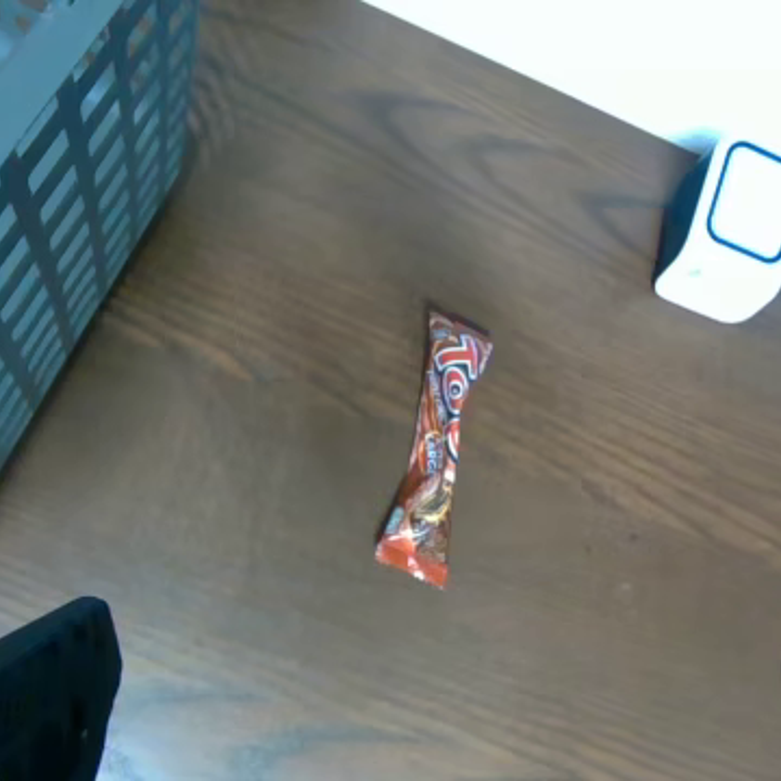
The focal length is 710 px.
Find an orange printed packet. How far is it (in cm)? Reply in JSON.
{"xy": [411, 549], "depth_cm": 45.8}
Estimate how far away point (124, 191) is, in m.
0.373
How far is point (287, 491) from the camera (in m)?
0.456
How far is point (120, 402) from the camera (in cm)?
44.4
